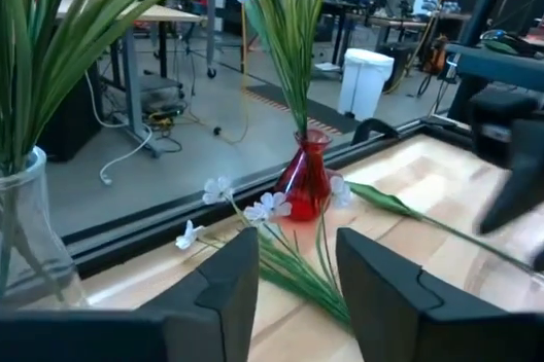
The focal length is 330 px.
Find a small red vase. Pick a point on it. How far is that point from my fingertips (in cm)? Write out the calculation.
Where the fingertips would meet: at (299, 241), depth: about 11.0 cm
Small red vase: at (303, 183), depth: about 38.1 cm
Ahead = object depth - fingertip depth = 38.1 - 11.0 = 27.1 cm
Right of the fingertips: about 2.9 cm
Down from the fingertips: about -1.8 cm
Straight-line distance = sqrt(ahead^2 + right^2 + down^2) = sqrt(27.1^2 + 2.9^2 + (-1.8)^2) = 27.3 cm
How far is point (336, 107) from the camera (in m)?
3.642
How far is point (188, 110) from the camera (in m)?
3.026
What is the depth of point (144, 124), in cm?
254.8
